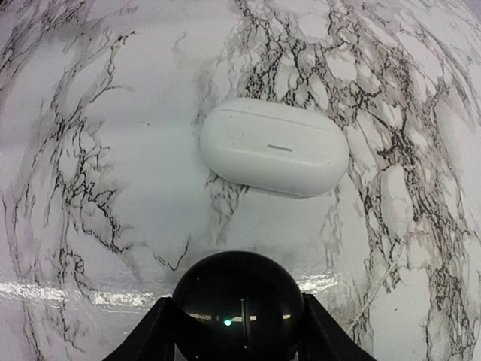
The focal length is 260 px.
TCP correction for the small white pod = Right 11 mm; up 55 mm.
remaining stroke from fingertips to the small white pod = 35 mm.
